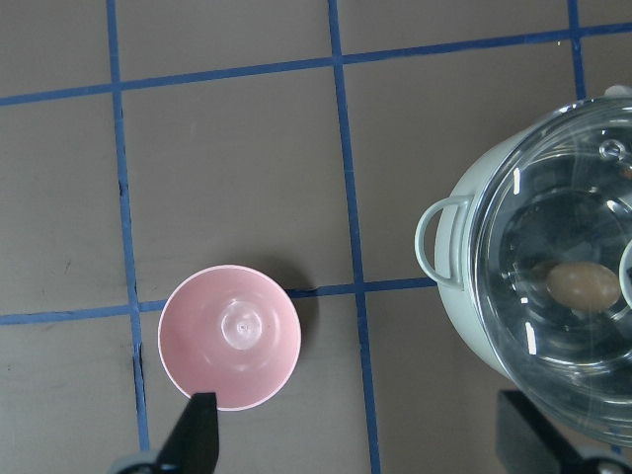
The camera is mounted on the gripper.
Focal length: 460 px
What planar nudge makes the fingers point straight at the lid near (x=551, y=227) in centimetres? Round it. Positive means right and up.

+20, +4

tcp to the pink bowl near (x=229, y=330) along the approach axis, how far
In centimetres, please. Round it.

30

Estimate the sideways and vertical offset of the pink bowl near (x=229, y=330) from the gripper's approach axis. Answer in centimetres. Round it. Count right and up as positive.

-10, -7

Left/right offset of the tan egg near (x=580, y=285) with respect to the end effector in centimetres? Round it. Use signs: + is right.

+21

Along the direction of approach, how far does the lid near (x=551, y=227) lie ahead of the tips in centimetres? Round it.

27

